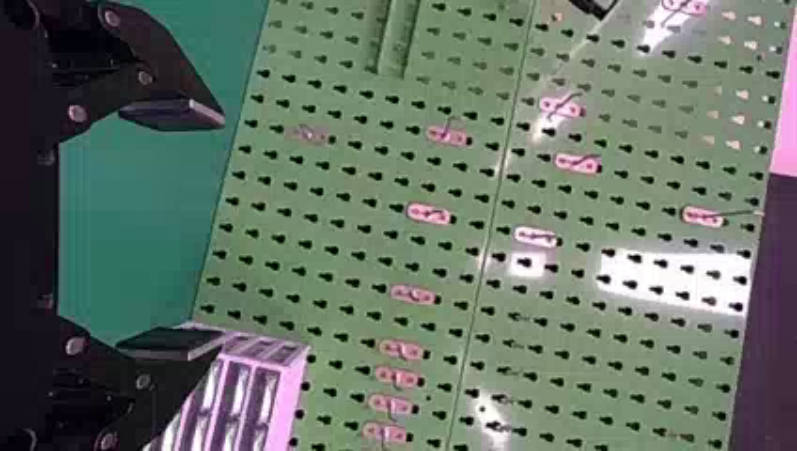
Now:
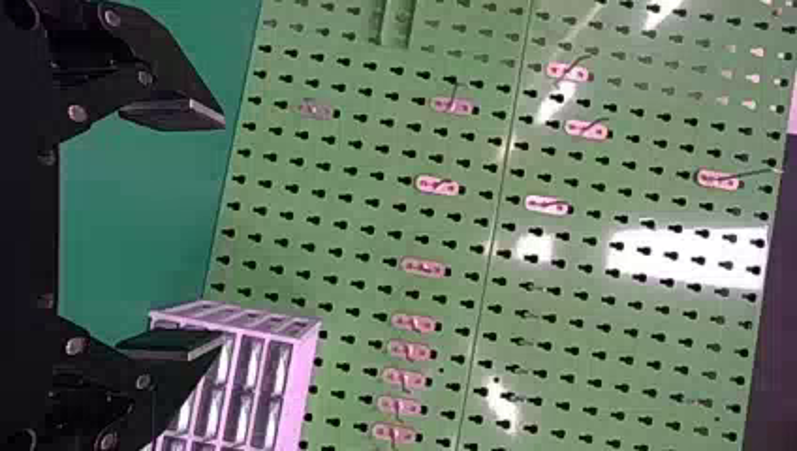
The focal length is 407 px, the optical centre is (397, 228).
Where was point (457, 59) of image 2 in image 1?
[452, 90]
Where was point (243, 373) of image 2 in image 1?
[229, 399]
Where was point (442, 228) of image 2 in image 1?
[433, 256]
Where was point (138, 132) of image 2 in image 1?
[133, 160]
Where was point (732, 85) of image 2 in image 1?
[717, 125]
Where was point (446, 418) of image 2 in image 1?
[431, 446]
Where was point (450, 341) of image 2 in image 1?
[437, 368]
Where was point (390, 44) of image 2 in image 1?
[386, 73]
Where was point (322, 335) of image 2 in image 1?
[310, 359]
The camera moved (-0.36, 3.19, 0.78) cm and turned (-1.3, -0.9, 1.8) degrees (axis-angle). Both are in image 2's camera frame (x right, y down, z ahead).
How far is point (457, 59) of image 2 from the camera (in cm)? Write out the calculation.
Same point in image 1: (452, 90)
Lens distortion: small
Without the rotation = (452, 90) rotated by (1.3, 0.9, -1.8) degrees = (454, 78)
Parallax in y = 78 - 59 = 19 px
Pixels from centre = 78 - 228 = -150 px
Depth = (focal length × move down - pixels from centre × move ahead) / parallax = (407 × 3.19 - (-150) × 0.78) / 19 = (1298.33 - (-117)) / 19 = 1415.33 / 19 = 74.5 cm
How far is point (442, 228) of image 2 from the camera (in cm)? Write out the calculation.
Same point in image 1: (433, 256)
Lens distortion: small
Without the rotation = (433, 256) rotated by (1.3, 0.9, -1.8) degrees = (440, 246)
Parallax in y = 246 - 228 = 18 px
Pixels from centre = 246 - 228 = 18 px
Depth = (focal length × move down - pixels from centre × move ahead) / parallax = (407 × 3.19 - 18 × 0.78) / 18 = (1298.33 - 14.04) / 18 = 1284.29 / 18 = 71.3 cm
